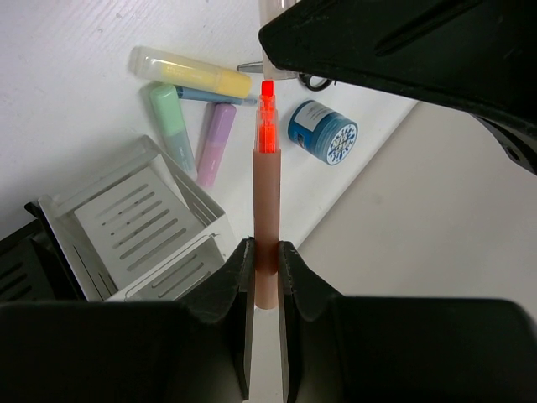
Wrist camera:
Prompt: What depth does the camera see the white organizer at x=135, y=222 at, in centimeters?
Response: 26.0 centimeters

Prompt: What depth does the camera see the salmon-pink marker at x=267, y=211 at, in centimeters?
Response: 13.3 centimeters

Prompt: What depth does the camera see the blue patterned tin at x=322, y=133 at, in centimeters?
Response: 41.3 centimeters

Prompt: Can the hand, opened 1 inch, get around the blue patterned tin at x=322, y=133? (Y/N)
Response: N

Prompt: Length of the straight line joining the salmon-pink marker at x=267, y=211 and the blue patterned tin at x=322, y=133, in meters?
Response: 0.302 meters

